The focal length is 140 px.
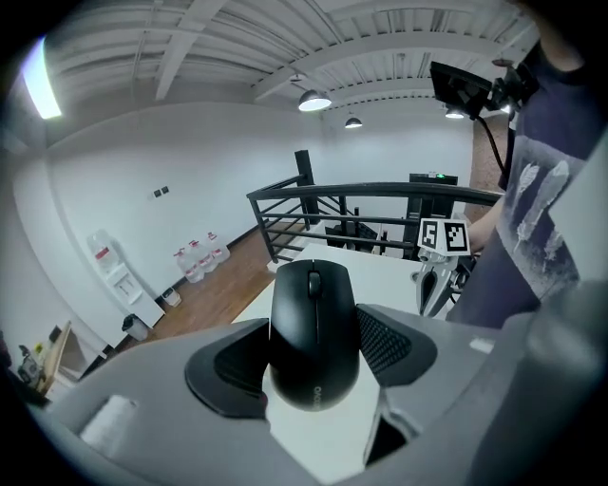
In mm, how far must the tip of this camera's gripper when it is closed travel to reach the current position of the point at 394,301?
405

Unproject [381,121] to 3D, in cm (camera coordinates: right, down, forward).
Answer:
(203.1, -334.3, 303.8)

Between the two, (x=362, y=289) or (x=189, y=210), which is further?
(x=189, y=210)

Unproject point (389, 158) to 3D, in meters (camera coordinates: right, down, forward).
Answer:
(2.365, -2.407, 3.493)

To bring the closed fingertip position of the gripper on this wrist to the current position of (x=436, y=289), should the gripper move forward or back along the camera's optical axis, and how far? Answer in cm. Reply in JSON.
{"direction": "forward", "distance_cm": 9.5}

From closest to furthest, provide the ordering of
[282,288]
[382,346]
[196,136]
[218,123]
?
[382,346] → [282,288] → [196,136] → [218,123]

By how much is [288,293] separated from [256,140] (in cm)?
328.8

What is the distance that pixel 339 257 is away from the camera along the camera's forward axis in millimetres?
623

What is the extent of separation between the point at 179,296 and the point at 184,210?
1249mm

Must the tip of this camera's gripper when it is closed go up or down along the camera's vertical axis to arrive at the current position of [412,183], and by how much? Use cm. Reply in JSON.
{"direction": "up", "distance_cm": 36.4}

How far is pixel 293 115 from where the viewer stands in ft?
9.950

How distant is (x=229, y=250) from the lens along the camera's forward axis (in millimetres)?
2458

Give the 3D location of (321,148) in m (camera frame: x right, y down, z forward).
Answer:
(0.432, -3.026, 4.208)

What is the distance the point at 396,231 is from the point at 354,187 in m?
3.330

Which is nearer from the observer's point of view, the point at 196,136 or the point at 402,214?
the point at 196,136

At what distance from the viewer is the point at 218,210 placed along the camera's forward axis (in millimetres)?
2172

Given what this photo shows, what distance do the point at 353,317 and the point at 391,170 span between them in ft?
15.744

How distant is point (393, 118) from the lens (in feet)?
9.302

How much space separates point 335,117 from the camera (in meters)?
3.535

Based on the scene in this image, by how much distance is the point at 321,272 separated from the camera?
11.0cm

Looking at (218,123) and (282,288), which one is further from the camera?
(218,123)

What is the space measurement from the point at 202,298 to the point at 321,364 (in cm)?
211.8

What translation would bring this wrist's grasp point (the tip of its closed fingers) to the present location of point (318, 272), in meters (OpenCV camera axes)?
(0.000, -0.028, 0.000)

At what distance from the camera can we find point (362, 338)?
0.095m

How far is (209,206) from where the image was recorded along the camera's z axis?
2.032 meters

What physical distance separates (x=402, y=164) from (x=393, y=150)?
1.569 ft

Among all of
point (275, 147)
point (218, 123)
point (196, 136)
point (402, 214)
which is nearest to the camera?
point (196, 136)
